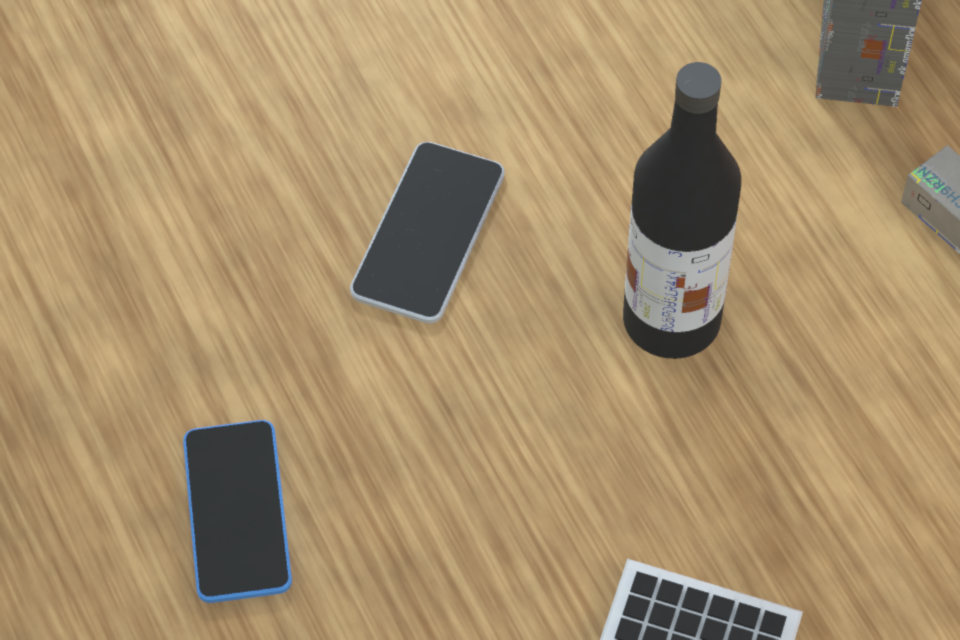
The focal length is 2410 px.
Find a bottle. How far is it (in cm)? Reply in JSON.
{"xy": [682, 225], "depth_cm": 168.0}
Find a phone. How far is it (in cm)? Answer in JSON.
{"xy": [427, 232], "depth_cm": 188.8}
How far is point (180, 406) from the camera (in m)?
1.82
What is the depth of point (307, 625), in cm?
172.5
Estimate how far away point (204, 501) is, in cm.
176.8
